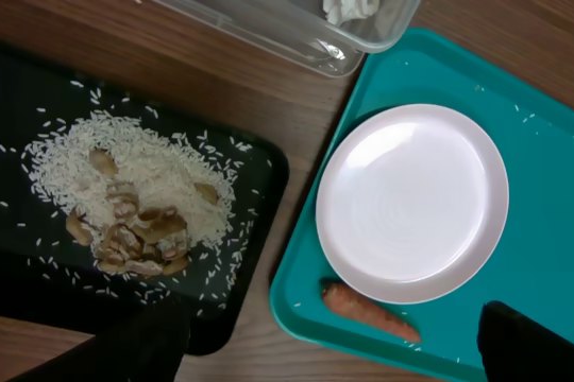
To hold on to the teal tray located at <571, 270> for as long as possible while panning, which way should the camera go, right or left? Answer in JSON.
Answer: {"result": "right"}
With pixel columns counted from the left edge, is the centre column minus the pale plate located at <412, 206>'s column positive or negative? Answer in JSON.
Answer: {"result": "negative"}
